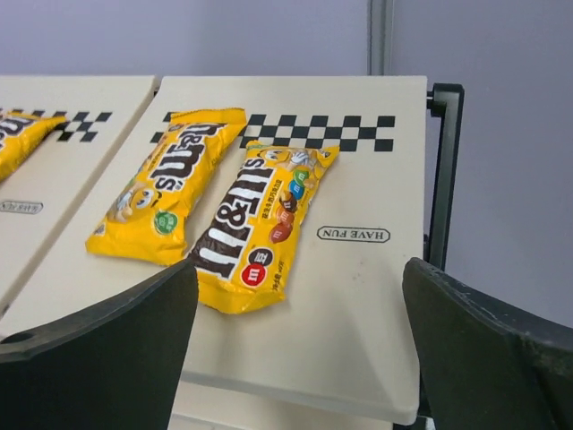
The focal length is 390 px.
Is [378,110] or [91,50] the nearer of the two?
[378,110]

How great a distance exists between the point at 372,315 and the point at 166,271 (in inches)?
4.10

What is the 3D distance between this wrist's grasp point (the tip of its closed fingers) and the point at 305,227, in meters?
0.080

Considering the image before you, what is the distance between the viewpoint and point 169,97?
334 mm

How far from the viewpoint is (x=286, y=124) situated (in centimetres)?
29.0

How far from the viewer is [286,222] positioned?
0.685ft

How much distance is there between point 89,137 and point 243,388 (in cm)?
24.2

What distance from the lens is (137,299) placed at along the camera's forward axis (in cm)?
10.1

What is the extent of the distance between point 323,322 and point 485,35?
465 mm

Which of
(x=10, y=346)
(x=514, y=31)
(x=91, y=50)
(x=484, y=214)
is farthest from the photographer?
(x=484, y=214)

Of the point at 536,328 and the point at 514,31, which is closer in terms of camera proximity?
the point at 536,328

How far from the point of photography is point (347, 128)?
276 millimetres

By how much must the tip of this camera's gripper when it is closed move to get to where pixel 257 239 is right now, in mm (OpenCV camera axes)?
(-20, -7, 52)

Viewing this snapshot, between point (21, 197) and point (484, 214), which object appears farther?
point (484, 214)

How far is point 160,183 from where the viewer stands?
0.232 metres

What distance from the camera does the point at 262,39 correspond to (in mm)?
600

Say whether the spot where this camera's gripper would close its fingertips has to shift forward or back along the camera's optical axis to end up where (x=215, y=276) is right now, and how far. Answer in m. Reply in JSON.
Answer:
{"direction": "forward", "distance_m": 0.042}

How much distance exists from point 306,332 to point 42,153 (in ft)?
0.874

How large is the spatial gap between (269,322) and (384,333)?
0.056 meters

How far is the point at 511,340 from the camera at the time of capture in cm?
7.1

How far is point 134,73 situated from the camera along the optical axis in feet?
1.922

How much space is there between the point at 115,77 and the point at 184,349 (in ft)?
1.031

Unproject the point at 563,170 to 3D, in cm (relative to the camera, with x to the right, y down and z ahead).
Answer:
(37.8, -6.0, 50.9)

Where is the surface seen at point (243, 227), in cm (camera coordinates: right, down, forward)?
(-2.3, 0.7, 20.6)

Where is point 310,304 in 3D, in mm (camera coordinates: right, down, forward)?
(12, 45, 196)

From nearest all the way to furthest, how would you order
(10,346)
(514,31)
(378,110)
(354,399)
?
(10,346) → (354,399) → (378,110) → (514,31)

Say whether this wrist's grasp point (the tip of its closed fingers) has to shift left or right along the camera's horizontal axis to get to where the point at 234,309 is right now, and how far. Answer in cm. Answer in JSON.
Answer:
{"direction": "left", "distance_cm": 3.0}
